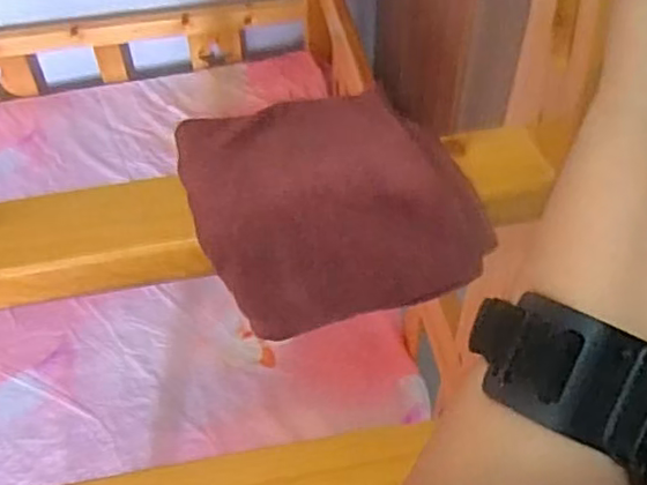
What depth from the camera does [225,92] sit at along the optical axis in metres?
1.68

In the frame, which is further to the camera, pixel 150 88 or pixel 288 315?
pixel 150 88

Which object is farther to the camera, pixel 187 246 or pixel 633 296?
pixel 187 246

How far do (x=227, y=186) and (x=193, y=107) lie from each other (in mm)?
1322

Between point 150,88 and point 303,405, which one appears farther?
point 150,88

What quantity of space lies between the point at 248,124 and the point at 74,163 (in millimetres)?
1234

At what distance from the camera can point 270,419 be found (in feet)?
3.91

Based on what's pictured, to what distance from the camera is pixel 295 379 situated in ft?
4.03

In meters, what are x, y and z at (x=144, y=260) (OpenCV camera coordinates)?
(-0.097, 0.010, 0.394)

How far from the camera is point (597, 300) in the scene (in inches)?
8.58

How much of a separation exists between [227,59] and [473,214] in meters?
1.45

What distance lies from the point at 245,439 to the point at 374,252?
0.86 metres

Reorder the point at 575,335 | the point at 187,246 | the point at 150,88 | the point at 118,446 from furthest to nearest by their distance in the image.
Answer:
the point at 150,88
the point at 118,446
the point at 187,246
the point at 575,335

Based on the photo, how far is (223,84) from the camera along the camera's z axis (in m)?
1.70

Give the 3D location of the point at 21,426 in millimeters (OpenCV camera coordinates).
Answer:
(-496, 303, 1199)

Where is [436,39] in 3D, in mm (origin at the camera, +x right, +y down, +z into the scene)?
(221, -398, 1422)

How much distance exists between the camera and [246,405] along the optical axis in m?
1.21

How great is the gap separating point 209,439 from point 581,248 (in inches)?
40.96

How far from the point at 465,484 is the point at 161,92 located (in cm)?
158.5

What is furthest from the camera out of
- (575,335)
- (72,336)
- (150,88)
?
(150,88)

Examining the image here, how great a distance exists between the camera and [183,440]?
3.855 ft

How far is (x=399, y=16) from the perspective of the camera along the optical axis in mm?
1603

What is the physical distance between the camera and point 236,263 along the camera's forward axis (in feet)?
1.27
